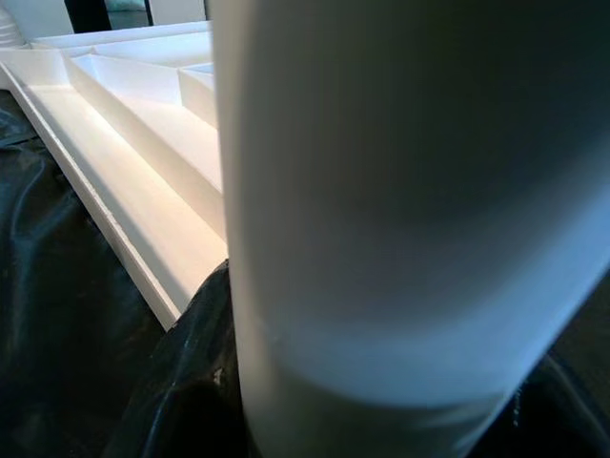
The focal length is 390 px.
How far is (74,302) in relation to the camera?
152 millimetres

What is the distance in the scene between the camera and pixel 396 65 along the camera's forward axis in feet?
0.135

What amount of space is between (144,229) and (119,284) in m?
0.030

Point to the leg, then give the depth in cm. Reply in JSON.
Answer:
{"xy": [400, 218], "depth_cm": 4.9}

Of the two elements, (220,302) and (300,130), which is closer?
(300,130)

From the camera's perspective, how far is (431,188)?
0.048m

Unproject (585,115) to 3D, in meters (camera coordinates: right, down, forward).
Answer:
(0.031, -0.012, 0.043)

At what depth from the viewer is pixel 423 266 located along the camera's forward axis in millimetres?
53

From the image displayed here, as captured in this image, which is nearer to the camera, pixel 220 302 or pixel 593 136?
pixel 593 136

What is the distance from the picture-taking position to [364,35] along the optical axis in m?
0.040

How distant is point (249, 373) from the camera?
0.064 meters

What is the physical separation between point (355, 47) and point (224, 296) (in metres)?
0.045

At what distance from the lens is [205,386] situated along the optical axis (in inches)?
2.24

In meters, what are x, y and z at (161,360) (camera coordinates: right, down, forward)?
(-0.023, 0.022, 0.061)

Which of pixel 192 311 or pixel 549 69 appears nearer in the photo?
pixel 549 69

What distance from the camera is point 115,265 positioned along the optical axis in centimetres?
17.0

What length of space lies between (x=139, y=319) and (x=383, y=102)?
13.9 centimetres
